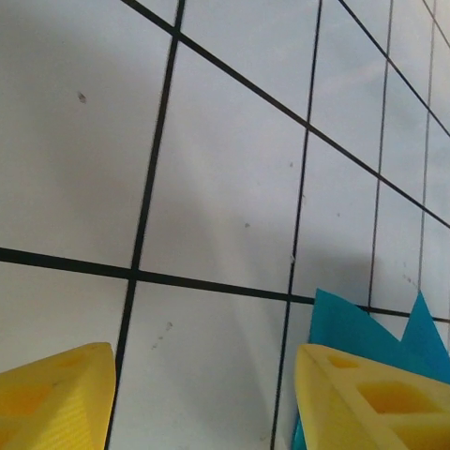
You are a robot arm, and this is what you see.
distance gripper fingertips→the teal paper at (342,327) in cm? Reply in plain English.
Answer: The gap is 16.1 cm.
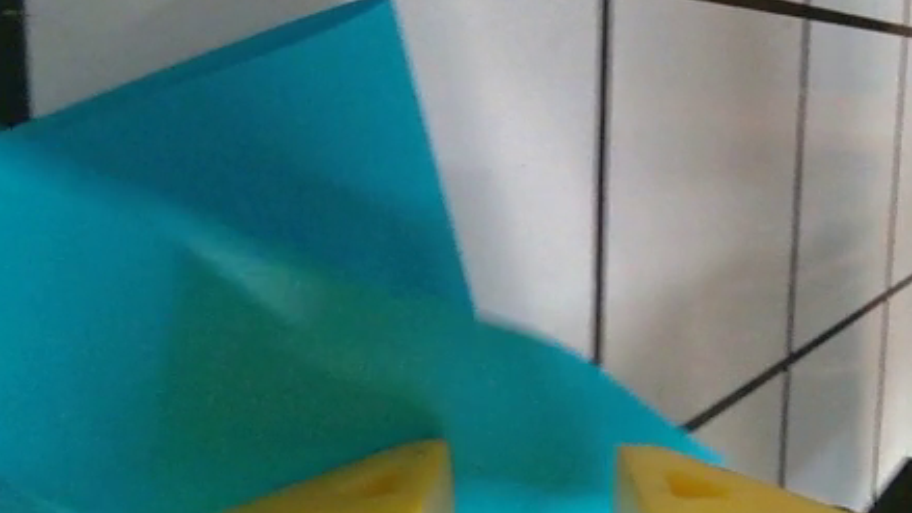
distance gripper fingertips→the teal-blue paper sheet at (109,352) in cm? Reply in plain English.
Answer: The gap is 4.7 cm.
